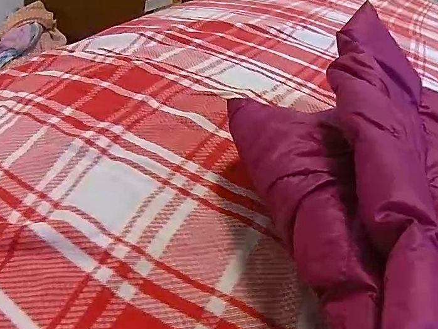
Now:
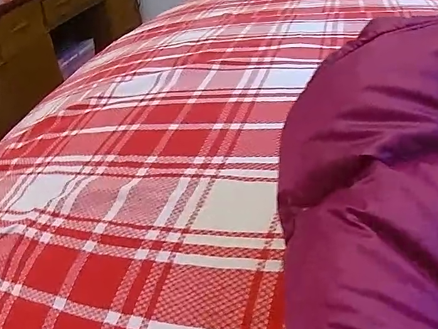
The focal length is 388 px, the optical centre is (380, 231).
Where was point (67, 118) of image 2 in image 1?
[247, 33]
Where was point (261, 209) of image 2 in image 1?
out of view
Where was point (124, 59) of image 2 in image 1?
[284, 9]
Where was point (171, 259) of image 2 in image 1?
hidden
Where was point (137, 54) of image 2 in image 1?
[297, 11]
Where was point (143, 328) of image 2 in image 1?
hidden
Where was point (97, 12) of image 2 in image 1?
out of view
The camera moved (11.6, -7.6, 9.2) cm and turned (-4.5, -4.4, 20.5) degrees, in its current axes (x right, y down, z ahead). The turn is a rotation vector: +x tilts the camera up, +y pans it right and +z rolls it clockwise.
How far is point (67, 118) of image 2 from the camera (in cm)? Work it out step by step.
In image 1: (247, 33)
Lens distortion: too large to triangulate
Depth by eye ≈ 27.6 cm
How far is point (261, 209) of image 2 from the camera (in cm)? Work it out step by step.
In image 1: out of view, so can't triangulate
Depth by eye ≈ 20.4 cm
